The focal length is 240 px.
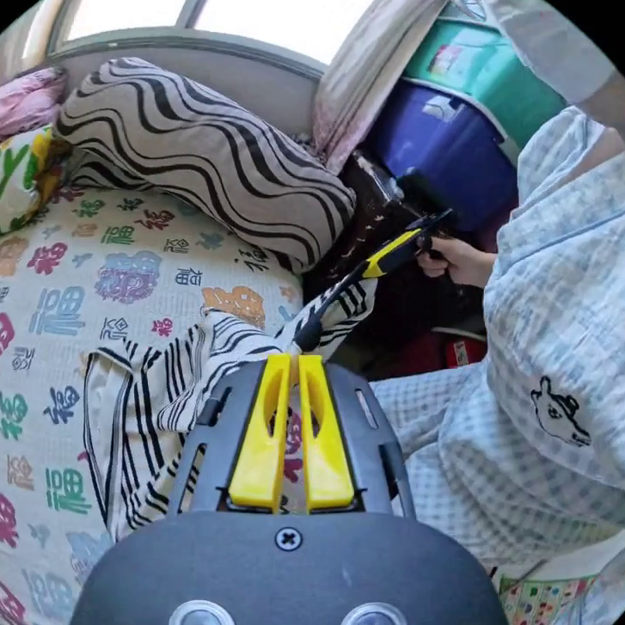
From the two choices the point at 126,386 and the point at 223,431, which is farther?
the point at 126,386

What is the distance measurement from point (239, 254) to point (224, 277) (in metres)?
0.112

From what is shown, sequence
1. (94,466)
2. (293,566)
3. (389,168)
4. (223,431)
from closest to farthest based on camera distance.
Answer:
(293,566) → (223,431) → (94,466) → (389,168)

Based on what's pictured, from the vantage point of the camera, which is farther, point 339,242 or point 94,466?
point 339,242

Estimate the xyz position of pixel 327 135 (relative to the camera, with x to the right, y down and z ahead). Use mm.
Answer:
(70, -707, 835)

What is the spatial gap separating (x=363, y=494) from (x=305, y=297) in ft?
2.601

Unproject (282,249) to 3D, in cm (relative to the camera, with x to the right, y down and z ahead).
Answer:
(-8.8, -19.0, 72.0)

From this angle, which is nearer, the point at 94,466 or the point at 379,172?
the point at 94,466

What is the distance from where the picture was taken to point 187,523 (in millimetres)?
39

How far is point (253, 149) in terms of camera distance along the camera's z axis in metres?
0.590

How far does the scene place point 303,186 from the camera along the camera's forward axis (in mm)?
665

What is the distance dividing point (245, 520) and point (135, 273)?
684 mm

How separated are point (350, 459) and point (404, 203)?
71.3cm

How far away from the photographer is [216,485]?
54 millimetres

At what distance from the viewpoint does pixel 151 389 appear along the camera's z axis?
1.324ft

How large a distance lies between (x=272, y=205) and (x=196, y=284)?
30.0cm

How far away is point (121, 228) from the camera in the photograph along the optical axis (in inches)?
23.18

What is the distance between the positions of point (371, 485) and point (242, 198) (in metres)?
0.700

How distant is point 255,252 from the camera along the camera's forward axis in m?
0.763

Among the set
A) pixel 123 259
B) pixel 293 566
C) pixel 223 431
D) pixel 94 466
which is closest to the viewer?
pixel 293 566

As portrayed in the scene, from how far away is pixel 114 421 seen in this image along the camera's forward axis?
338 millimetres

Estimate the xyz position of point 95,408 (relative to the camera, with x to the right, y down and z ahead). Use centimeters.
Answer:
(-42.9, 17.3, 33.1)

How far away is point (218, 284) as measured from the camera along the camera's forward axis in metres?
0.634
